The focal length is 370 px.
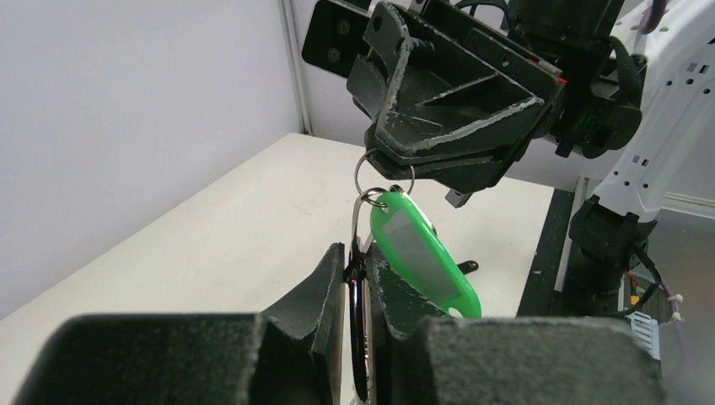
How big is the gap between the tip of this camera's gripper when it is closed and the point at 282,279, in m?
0.48

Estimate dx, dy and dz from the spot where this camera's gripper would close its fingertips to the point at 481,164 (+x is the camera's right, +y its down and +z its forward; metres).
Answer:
(0.055, -0.037, 0.014)

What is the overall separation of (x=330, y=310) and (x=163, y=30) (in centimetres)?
77.2

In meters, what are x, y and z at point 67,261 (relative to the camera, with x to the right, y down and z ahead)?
(-0.519, 0.098, 0.637)

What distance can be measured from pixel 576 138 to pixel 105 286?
716 millimetres

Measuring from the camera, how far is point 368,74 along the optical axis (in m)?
0.20

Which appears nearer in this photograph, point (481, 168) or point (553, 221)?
point (481, 168)

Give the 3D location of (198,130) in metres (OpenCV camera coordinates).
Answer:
(-0.354, -0.165, 0.789)

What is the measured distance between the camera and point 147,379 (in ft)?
0.10

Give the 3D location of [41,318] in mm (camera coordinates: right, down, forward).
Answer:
(-508, 178, 573)

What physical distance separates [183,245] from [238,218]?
114 mm

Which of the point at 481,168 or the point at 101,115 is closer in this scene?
the point at 481,168

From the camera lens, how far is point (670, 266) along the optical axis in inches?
22.08

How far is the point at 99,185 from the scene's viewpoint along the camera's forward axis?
648mm

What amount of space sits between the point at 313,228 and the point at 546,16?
21.58 inches

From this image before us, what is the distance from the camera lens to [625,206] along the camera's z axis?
441mm

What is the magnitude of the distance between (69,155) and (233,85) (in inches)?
14.22

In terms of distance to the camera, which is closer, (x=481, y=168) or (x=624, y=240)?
(x=481, y=168)

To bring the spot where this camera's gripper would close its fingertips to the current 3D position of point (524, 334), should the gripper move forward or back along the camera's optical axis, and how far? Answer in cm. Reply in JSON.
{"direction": "back", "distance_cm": 11.7}

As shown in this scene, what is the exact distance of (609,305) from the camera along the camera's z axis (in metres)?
0.50

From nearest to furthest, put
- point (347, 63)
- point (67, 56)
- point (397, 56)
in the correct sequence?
point (397, 56) < point (347, 63) < point (67, 56)

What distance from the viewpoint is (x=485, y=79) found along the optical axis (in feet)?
0.52

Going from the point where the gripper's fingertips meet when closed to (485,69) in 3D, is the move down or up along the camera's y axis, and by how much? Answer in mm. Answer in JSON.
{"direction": "up", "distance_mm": 79}

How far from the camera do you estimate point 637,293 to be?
522 mm

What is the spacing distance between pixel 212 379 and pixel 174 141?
2.701ft

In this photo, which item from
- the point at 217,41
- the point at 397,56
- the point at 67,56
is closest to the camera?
the point at 397,56

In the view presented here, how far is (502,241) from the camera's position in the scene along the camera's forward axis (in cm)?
62.8
